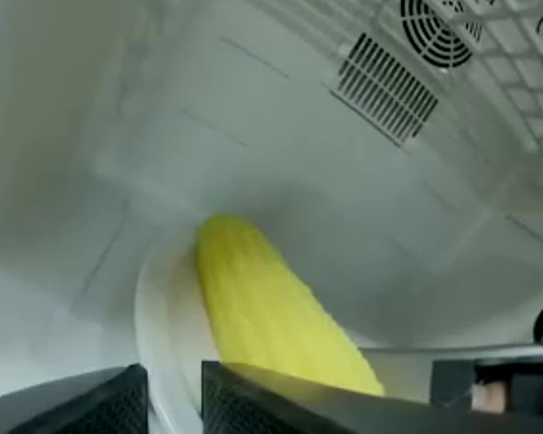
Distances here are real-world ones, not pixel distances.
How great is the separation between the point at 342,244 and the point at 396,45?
16.7 cm

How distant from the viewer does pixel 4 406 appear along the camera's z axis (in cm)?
4.2

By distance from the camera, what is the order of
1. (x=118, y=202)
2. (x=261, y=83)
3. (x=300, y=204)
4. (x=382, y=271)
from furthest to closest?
1. (x=382, y=271)
2. (x=300, y=204)
3. (x=261, y=83)
4. (x=118, y=202)

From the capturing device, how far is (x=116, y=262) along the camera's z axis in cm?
14.1

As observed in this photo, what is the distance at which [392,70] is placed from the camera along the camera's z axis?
21.7 cm

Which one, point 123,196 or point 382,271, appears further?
point 382,271

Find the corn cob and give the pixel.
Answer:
(271,310)

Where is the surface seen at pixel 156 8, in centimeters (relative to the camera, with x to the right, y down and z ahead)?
(-6.4, -13.5, 15.3)

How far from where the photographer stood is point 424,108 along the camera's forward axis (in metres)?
0.236

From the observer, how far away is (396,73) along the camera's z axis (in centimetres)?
21.8

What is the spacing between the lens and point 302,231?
26.1 cm

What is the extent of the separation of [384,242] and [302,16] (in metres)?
0.201

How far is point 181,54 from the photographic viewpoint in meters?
0.184

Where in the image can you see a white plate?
(165,321)

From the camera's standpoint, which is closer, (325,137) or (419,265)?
(325,137)

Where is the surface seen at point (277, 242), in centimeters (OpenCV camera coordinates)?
(0.5, 2.3, 26.0)

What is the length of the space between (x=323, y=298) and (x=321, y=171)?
0.379 feet

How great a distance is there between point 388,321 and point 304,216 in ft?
0.468

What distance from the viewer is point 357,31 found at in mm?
201
